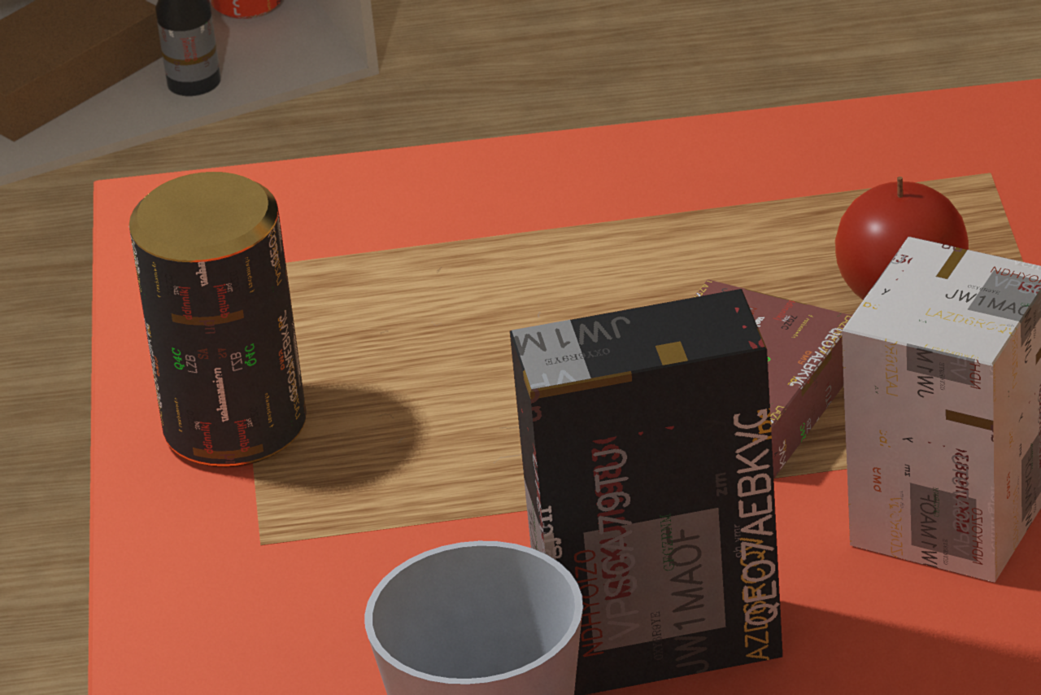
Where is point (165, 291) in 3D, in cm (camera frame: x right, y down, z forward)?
(-15.5, -2.4, 178.5)

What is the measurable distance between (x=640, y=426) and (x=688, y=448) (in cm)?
2.5

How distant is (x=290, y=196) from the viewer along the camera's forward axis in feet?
6.601

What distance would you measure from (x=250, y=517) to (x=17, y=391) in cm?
144.1

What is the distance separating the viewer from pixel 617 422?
5.313 ft

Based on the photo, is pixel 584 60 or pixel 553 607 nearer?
pixel 553 607

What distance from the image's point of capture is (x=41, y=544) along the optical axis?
3.070m

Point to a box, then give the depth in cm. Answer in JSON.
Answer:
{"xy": [655, 484], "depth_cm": 164.2}

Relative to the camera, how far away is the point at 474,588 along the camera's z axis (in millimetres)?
1654

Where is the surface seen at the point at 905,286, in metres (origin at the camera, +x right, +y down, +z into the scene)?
(0.162, -0.025, 1.714)

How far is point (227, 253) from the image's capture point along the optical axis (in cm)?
177.0

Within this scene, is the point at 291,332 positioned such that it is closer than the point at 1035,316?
No

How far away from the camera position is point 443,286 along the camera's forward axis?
1941mm

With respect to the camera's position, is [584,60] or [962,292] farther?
[584,60]

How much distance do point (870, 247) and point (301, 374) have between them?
0.884 ft

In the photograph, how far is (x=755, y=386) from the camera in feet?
5.322

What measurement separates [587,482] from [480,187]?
1.302 feet

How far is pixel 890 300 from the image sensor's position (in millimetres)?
1707
